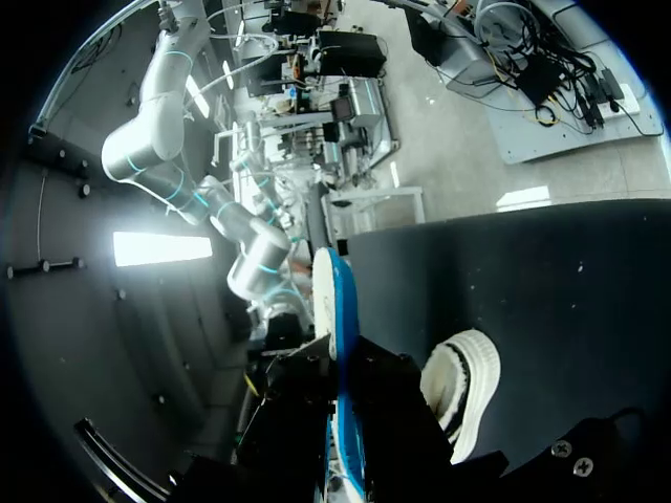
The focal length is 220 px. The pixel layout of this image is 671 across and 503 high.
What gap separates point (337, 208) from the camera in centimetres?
136.2

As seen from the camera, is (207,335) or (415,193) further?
(207,335)

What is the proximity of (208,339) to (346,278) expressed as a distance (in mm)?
4635

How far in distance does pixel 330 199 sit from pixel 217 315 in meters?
4.326

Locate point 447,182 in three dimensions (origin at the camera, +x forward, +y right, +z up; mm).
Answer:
(1150, 620, 442)

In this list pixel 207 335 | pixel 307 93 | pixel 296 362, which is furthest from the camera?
pixel 207 335

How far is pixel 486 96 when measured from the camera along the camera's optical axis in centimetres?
59.5

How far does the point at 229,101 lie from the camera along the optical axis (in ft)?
12.952

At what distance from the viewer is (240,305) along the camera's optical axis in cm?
500.4

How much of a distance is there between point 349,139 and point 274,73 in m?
1.031

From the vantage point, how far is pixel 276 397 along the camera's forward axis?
66 millimetres

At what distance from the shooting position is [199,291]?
141.79 inches

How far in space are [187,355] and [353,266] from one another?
357.3cm

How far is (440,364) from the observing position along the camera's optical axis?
205 millimetres

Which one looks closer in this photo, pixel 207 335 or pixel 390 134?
pixel 390 134

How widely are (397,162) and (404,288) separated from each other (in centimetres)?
156.1

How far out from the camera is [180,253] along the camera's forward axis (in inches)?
87.35

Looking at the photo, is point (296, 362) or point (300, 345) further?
point (300, 345)

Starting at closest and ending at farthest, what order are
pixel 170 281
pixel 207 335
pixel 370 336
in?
pixel 370 336
pixel 170 281
pixel 207 335

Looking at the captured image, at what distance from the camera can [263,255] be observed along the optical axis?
44.5cm

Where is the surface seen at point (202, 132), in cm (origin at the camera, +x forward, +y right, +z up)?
(398.5, -338.2, 305.9)

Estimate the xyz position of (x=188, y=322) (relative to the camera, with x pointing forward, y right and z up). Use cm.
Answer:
(300.0, -260.4, -109.2)

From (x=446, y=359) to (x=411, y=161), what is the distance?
1.556m
